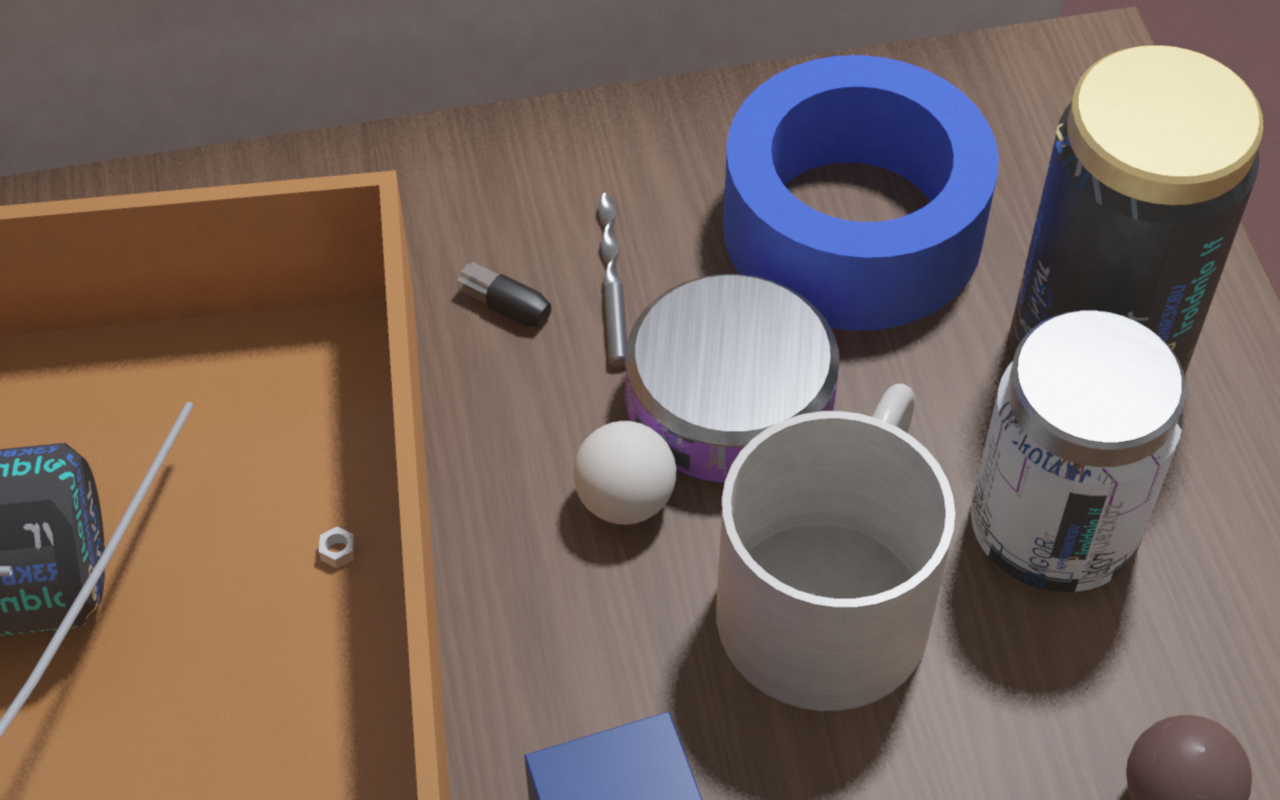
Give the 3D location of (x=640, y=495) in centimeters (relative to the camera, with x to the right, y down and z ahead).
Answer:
(0.0, 3.6, 78.8)

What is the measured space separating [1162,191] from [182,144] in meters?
0.537

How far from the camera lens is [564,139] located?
933 millimetres

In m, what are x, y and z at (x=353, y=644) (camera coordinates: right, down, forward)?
(-0.108, 0.092, 0.780)

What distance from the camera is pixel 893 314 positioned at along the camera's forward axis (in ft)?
2.834

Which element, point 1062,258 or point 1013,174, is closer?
point 1062,258

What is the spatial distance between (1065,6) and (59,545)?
179.4 centimetres

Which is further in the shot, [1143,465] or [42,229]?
[42,229]

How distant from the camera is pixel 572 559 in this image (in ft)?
2.642

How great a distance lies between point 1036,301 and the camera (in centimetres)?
81.5

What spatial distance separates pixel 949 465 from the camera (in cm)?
83.0

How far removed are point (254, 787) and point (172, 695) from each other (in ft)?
0.165

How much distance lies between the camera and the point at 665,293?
840 millimetres

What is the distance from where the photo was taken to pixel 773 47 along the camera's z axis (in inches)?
43.06

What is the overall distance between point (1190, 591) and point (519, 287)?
29.6 cm

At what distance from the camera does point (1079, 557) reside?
769 mm

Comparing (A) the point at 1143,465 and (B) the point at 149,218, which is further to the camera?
(B) the point at 149,218
